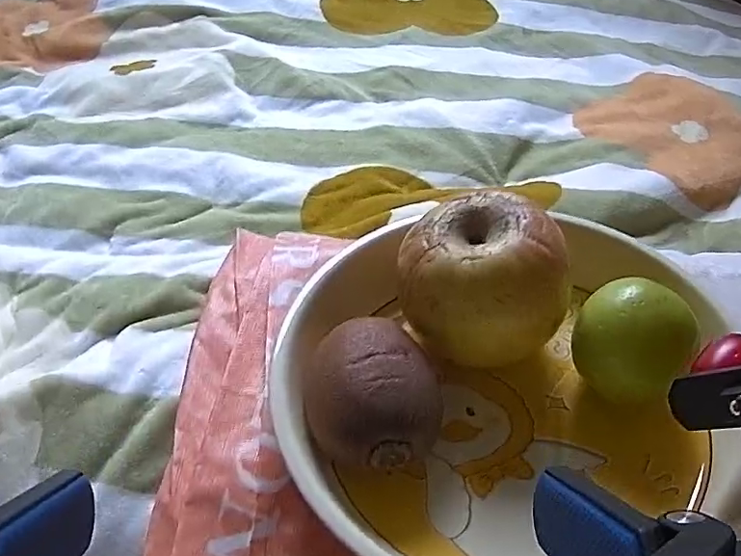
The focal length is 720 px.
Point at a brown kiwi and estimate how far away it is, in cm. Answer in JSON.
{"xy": [372, 391], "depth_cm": 24.7}
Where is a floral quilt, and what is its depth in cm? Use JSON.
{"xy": [134, 107], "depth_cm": 84.3}
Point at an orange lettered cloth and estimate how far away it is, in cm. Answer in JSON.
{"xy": [223, 444], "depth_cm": 26.5}
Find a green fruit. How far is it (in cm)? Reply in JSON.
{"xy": [635, 337], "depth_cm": 25.1}
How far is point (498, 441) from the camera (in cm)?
27.1
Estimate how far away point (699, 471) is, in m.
0.251
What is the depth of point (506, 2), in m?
0.990
